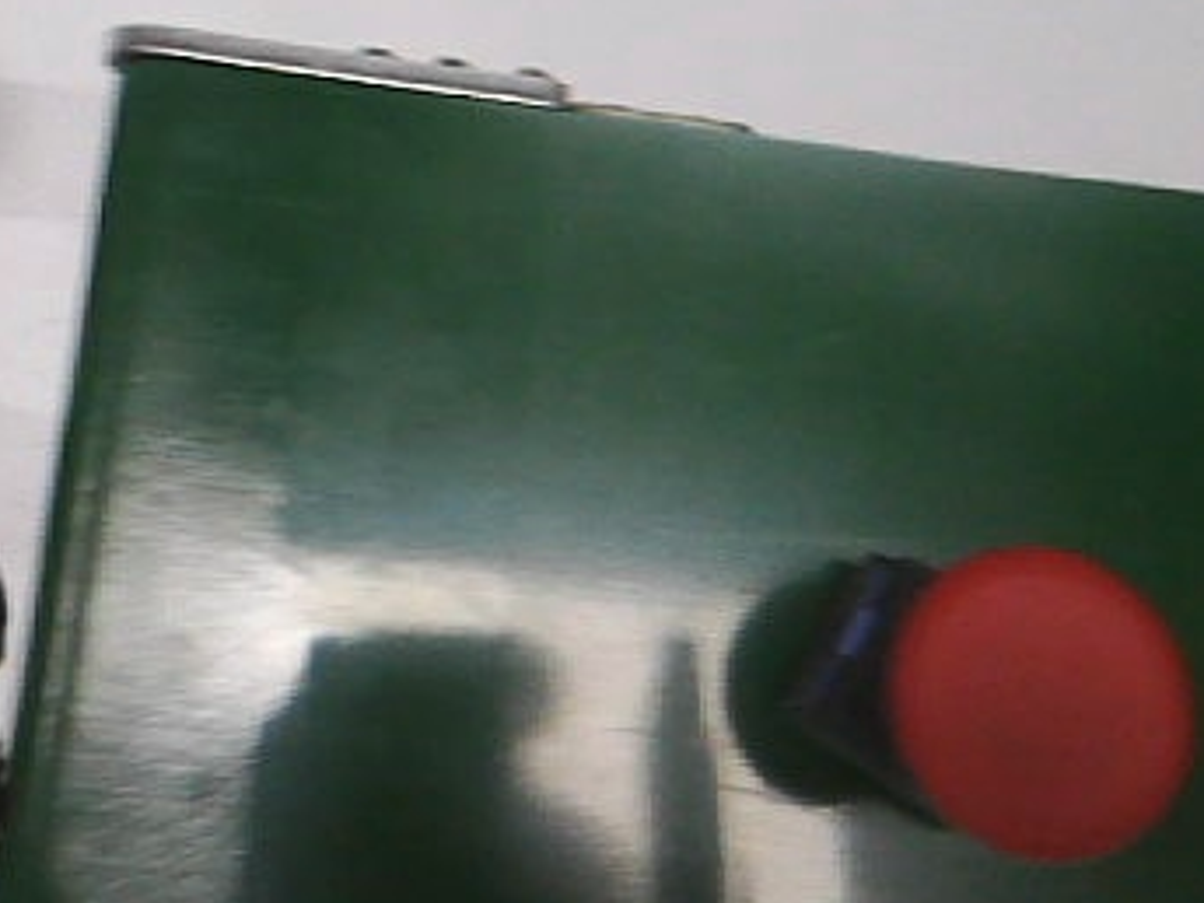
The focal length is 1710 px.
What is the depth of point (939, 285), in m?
0.295
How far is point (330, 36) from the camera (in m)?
0.370
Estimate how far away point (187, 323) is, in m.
0.282
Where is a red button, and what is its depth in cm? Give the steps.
Location: (1041, 687)
Endpoints: (1041, 551), (1041, 859)
Apparent size = 859 − 551 = 308 px
True size ≈ 3.8 cm
Depth = focal length × true size / apparent size = 1710 × 3.8 / 308 = 21.1 cm
